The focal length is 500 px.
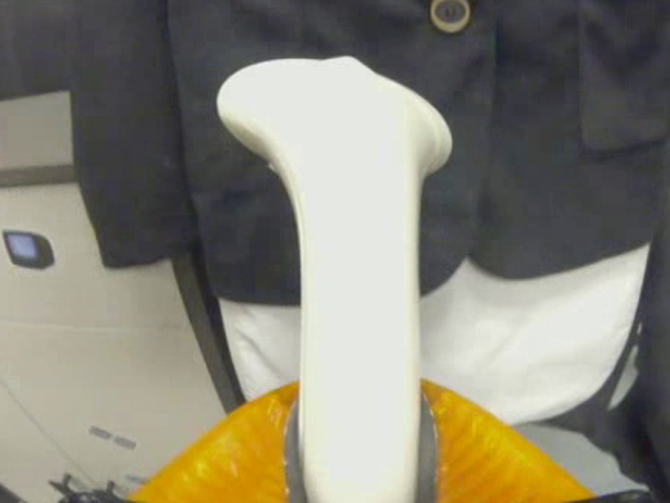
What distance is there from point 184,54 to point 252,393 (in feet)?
0.899

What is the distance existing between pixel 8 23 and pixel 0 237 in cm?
51.6

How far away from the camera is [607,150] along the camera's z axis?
0.939 ft

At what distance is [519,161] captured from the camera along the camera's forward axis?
0.289m

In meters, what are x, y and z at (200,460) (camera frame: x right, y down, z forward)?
(-0.030, 0.055, 0.100)

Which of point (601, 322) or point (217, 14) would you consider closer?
point (217, 14)

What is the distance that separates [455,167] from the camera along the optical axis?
0.282 meters

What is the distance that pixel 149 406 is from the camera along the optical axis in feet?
1.510

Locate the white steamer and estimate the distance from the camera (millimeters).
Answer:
(350,302), 126 millimeters

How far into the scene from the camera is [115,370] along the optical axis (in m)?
0.425

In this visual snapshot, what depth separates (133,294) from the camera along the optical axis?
14.55 inches

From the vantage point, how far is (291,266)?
12.19 inches

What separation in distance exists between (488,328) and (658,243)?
805mm

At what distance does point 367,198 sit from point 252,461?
83 millimetres

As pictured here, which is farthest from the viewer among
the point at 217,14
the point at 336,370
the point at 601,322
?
the point at 601,322

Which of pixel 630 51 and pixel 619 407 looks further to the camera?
pixel 619 407

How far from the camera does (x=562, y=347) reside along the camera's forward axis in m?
0.361

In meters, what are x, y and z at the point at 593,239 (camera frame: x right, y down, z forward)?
(0.177, -0.005, 0.311)

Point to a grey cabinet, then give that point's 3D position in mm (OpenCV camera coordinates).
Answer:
(14, 302), at (-280, 62, 370)
